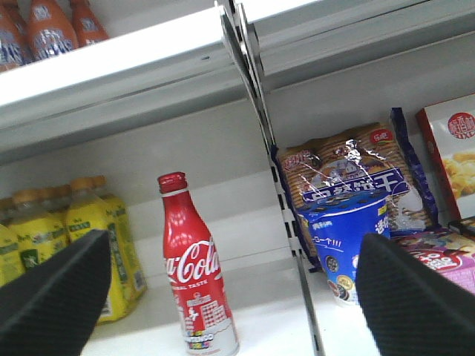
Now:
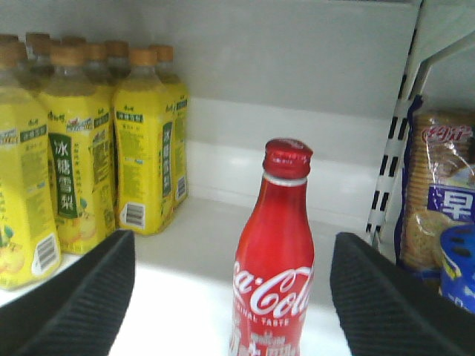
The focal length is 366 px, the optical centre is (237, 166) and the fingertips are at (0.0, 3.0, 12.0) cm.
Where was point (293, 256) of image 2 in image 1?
[193, 235]
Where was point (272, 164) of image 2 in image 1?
[163, 186]
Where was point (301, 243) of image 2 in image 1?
[196, 226]
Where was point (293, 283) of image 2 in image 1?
[199, 251]
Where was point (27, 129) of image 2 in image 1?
[3, 245]
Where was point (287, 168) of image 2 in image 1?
[171, 184]
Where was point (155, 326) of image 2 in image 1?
out of view
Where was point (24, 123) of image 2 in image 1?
[1, 241]
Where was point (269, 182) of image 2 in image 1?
[165, 198]
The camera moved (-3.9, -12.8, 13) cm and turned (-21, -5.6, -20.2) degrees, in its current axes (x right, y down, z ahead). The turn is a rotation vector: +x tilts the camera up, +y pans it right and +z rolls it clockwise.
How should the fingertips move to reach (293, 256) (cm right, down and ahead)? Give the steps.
In image 1: (193, 235)
Lens distortion: small
With the camera's turn undone = (193, 235) rotated by (21, 5.6, 20.2) degrees = (231, 89)
Parallax in y = 89 - 256 = -167 px
Pixels from centre = 89 - 166 = -77 px
Depth = (focal length * move down - pixels from centre * move ahead) / parallax = (366 * (-12.8) - (-77) * 13) / (-167) = (-4684.8 - (-1001)) / (-167) = -3683.8 / (-167) = 22.1 cm
Right of the camera = (x - centre x) * depth / focal length = (293 - 237) * 22.1 / 366 = 3.4 cm
Down from the camera = (y - centre y) * depth / focal length = (256 - 166) * 22.1 / 366 = 5.4 cm
From the fingertips = (right, down, depth) - fingertips = (3.4, 5.4, 22.1) - (0.0, 3.0, 12.0) = (3.4, 2.4, 10.1) cm
Would closing now pinch that exact spot? no
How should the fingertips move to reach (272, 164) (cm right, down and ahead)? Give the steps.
In image 1: (163, 186)
Lens distortion: small
With the camera's turn undone = (163, 186) rotated by (21, 5.6, 20.2) degrees = (218, 29)
Parallax in y = 29 - 164 = -135 px
Pixels from centre = 29 - 166 = -137 px
Depth = (focal length * move down - pixels from centre * move ahead) / parallax = (366 * (-12.8) - (-137) * 13) / (-135) = (-4684.8 - (-1781)) / (-135) = -2903.8 / (-135) = 21.5 cm
Right of the camera = (x - centre x) * depth / focal length = (272 - 237) * 21.5 / 366 = 2.1 cm
Down from the camera = (y - centre y) * depth / focal length = (164 - 166) * 21.5 / 366 = -0.1 cm
From the fingertips = (right, down, depth) - fingertips = (2.1, -0.1, 21.5) - (0.0, 3.0, 12.0) = (2.1, -3.1, 9.5) cm
Would closing now pinch that exact spot? no
